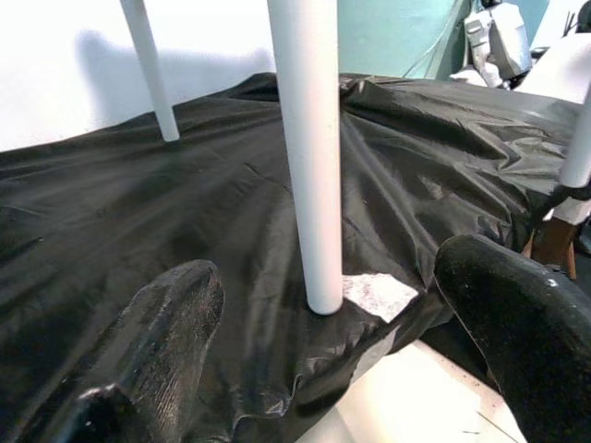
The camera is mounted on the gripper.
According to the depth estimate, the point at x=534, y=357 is 7 centimetres from the camera.
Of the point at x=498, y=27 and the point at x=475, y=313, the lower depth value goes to the point at x=475, y=313.
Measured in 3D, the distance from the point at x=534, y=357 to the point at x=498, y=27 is 116 centimetres.
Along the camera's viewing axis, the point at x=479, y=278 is 8 centimetres out.
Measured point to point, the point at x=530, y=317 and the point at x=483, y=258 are 2 centimetres apart.
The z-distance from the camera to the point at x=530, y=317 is 7 centimetres.
